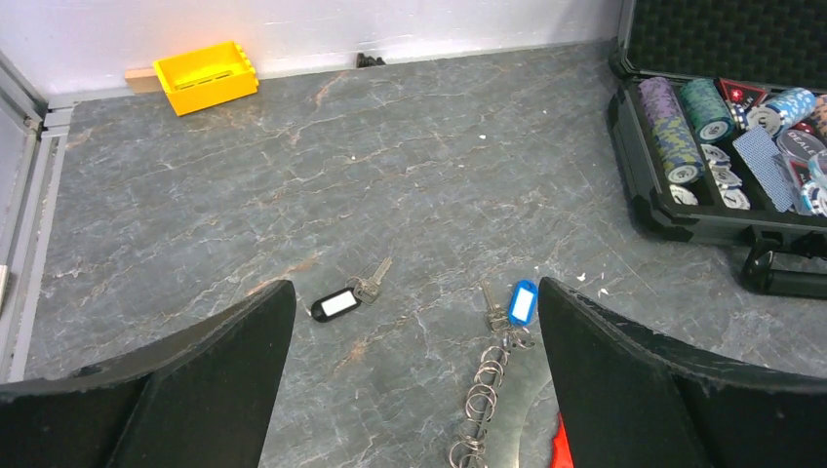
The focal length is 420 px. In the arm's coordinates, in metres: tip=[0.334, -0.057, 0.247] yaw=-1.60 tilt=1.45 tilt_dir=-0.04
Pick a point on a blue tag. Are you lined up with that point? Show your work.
Blue tag: at (524, 301)
Spot straight below the gripper: (401, 410)
Offset right in the picture ≈ 0.115 m
Offset up in the picture ≈ 0.096 m
Picture right, in the arm's axes = (cos(yaw), sin(yaw)) = (cos(-1.60), sin(-1.60)) = (-0.029, -1.000)
Picture up, in the arm's axes = (-sin(yaw), cos(yaw)) = (1.000, -0.029)
Move = offset right × picture right + offset up × picture up = 0.115 × (-0.029, -1.000) + 0.096 × (1.000, -0.029) = (0.093, -0.118) m
Goal = tip + move = (0.334, -0.057) + (0.093, -0.118) = (0.427, -0.175) m
Length of the move = √(0.093² + (-0.118)²) = 0.150 m
Lined up (within 0.02 m)? 0.150 ≥ 0.02, so no
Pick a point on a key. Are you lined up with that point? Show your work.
Key: at (497, 324)
Spot straight below the gripper: (401, 410)
Offset right in the picture ≈ 0.089 m
Offset up in the picture ≈ 0.076 m
Picture right, in the arm's axes = (cos(yaw), sin(yaw)) = (cos(-1.60), sin(-1.60)) = (-0.029, -1.000)
Picture up, in the arm's axes = (-sin(yaw), cos(yaw)) = (1.000, -0.029)
Move = offset right × picture right + offset up × picture up = 0.089 × (-0.029, -1.000) + 0.076 × (1.000, -0.029) = (0.073, -0.091) m
Goal = tip + move = (0.334, -0.057) + (0.073, -0.091) = (0.407, -0.148) m
Length of the move = √(0.073² + (-0.091)²) = 0.117 m
Lined up (within 0.02 m)? 0.117 ≥ 0.02, so no
